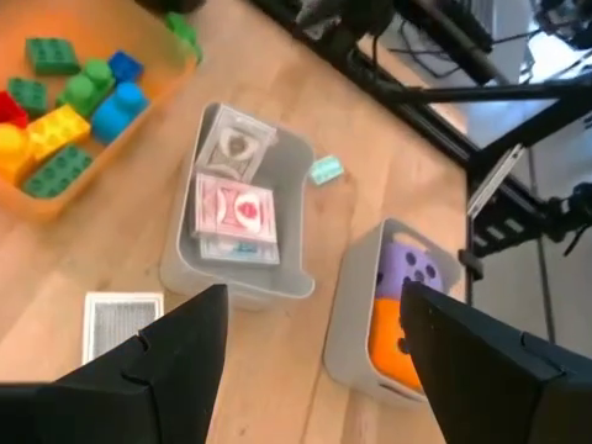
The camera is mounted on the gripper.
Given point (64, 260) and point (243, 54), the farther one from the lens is point (243, 54).
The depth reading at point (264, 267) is 445 mm.
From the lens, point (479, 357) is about 73 mm away.
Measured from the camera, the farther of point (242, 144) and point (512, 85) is point (512, 85).
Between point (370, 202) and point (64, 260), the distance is 418 mm.
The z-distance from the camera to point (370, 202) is 608 mm.
